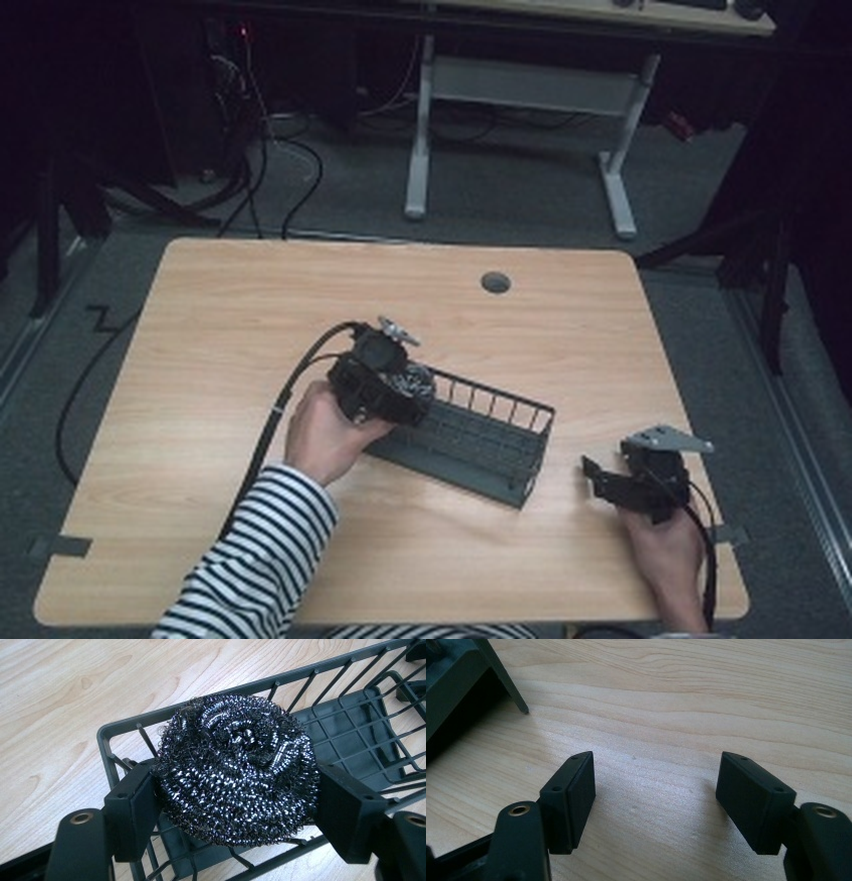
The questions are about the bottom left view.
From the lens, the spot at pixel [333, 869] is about 191 mm away.
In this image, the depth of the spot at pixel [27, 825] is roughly 186 mm.
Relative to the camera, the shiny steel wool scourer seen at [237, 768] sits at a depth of 75 mm.
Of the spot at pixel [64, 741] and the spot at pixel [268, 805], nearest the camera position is the spot at pixel [268, 805].
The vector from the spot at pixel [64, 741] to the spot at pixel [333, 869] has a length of 278 mm.
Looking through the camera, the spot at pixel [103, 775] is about 203 mm away.
